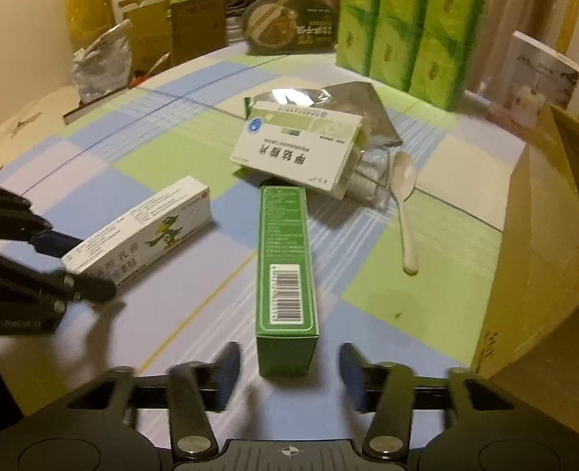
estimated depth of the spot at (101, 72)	966 mm
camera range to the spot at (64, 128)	410 mm
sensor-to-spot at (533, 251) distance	175 mm
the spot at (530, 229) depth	200 mm
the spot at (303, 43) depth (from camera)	608 mm
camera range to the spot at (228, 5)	1271 mm
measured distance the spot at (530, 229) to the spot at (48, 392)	369 mm
